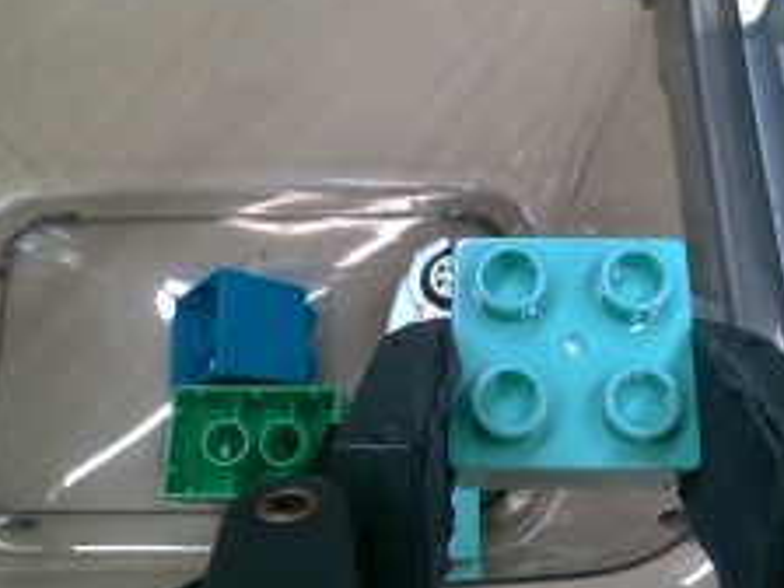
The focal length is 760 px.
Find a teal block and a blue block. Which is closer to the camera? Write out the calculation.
Teal block: at (568, 362), depth ≈ 10.1 cm
Blue block: at (250, 327), depth ≈ 21.9 cm
Compare the depths: 10.1 < 21.9
Closer: teal block
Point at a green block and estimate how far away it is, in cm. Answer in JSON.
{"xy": [250, 442], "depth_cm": 21.3}
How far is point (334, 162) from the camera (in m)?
0.270
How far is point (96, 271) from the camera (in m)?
0.254
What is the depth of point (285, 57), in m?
0.271
